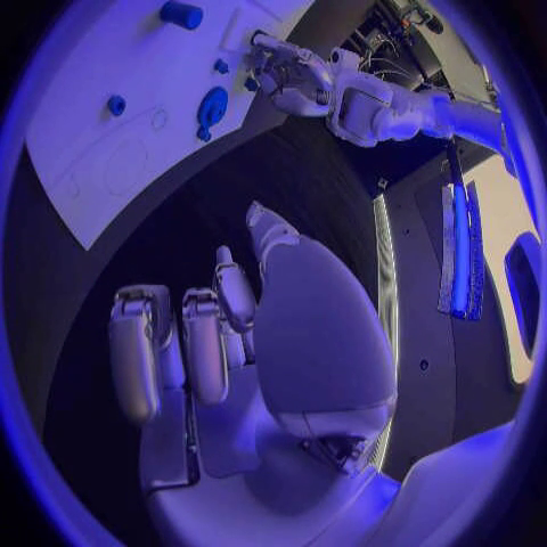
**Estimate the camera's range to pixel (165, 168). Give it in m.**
About 0.201 m

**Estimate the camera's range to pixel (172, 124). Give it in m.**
About 0.148 m

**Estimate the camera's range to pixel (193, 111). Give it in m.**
About 0.162 m

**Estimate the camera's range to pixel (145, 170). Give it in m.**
About 0.158 m

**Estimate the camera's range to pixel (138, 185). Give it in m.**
About 0.163 m

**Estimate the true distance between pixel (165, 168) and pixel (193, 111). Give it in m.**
About 0.088 m

